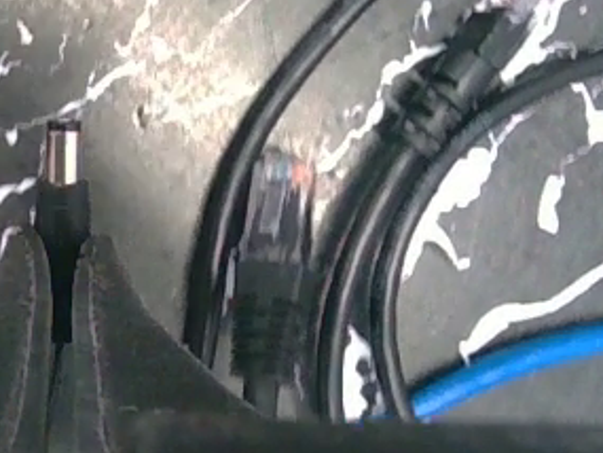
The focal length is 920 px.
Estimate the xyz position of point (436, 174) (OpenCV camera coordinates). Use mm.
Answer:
(25, -11, 191)

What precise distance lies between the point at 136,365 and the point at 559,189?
13.7 centimetres

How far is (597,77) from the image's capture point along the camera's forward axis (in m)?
0.206

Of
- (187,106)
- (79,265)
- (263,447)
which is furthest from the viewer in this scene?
(187,106)

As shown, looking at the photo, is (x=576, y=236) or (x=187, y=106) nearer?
(x=187, y=106)

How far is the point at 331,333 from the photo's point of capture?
19.1 centimetres

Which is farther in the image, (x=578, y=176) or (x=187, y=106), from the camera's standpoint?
(x=578, y=176)

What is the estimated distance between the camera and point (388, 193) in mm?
188

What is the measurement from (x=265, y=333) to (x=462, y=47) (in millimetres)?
68

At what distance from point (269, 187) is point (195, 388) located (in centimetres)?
9.7

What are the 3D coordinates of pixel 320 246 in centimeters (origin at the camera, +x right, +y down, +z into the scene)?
(0.3, 0.4, 19.7)

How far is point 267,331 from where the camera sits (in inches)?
6.82

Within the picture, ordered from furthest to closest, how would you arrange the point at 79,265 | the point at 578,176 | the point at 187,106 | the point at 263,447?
1. the point at 578,176
2. the point at 187,106
3. the point at 79,265
4. the point at 263,447

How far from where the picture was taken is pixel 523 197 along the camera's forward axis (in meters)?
0.206

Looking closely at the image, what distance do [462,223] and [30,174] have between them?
0.090 meters

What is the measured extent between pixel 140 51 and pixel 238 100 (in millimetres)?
22

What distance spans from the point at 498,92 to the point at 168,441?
17.3cm

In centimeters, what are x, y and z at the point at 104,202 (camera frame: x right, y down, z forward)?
(-4.0, -0.5, 18.3)

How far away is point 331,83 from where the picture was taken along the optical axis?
0.191 meters

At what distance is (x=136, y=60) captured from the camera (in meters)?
0.180

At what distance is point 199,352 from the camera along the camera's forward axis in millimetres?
191

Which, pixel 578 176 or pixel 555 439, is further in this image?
pixel 578 176

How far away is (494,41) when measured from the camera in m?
0.186
